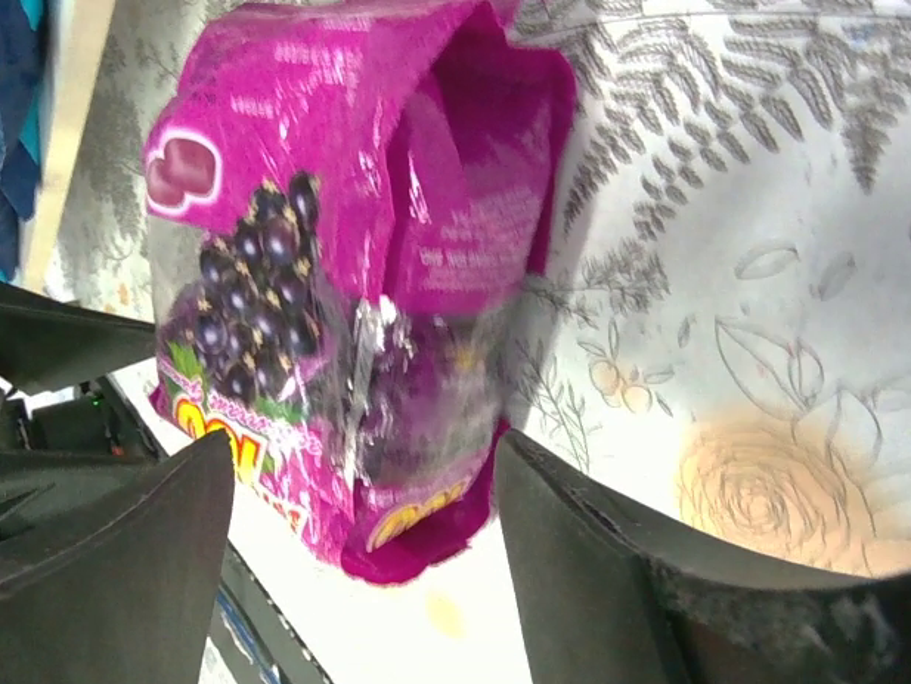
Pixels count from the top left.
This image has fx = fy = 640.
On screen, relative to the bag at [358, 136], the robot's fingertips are lower.
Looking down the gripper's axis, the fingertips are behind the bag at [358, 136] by 42 mm.
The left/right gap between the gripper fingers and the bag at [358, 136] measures 1 mm to the left.
